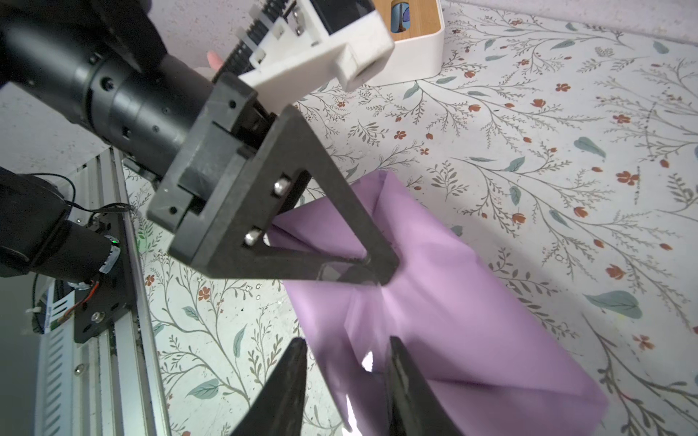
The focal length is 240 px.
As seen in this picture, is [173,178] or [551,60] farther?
[551,60]

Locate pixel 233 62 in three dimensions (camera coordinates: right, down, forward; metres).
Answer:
(-0.062, -0.077, 0.134)

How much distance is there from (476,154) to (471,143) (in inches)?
0.72

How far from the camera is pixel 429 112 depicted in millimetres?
354

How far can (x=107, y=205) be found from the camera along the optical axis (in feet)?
1.33

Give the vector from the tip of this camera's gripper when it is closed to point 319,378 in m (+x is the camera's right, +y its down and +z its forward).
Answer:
(-0.024, 0.085, 0.120)

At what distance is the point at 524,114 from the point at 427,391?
0.36m

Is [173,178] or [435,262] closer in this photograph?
[173,178]

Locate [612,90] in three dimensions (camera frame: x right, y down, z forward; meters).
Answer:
(0.325, -0.140, 0.297)

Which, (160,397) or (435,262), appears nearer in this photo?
(435,262)

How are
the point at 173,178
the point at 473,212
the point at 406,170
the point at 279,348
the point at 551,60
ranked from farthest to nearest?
the point at 551,60 > the point at 406,170 > the point at 473,212 > the point at 279,348 > the point at 173,178

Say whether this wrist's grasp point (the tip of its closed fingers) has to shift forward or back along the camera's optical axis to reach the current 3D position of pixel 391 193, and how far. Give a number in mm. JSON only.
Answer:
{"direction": "forward", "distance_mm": 37}

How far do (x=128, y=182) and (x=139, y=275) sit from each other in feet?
0.71

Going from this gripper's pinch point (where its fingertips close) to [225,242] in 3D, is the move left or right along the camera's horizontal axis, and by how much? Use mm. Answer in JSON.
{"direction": "left", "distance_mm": 43}

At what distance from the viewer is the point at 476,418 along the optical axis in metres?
0.08

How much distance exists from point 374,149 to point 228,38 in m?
0.47

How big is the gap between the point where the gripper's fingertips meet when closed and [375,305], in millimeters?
25

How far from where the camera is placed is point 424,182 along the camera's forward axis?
294mm

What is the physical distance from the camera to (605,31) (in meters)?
0.35

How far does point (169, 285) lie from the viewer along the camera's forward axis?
0.31 meters

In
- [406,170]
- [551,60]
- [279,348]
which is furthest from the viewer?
[551,60]

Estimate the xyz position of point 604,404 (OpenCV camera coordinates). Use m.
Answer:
(0.084, 0.058, 0.080)

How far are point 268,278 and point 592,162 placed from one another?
34.0 centimetres

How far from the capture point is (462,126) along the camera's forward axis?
325mm

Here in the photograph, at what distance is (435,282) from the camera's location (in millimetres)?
109

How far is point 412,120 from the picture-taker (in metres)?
0.35

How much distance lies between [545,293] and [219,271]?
0.826 ft
